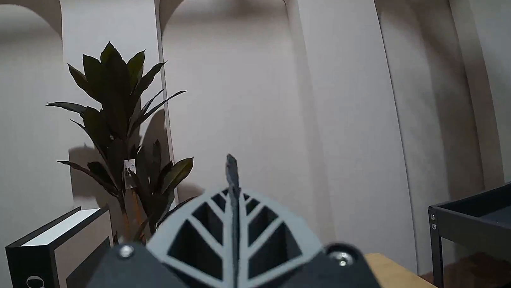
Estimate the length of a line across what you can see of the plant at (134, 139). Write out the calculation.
Actual size ≈ 70.9 cm
Endpoints: (73, 67), (176, 187)
Size in the image = √((176 − 73)² + (187 − 67)²) = 158 px
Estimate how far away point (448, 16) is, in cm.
209.4
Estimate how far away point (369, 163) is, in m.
1.658
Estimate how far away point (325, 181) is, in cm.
164.0
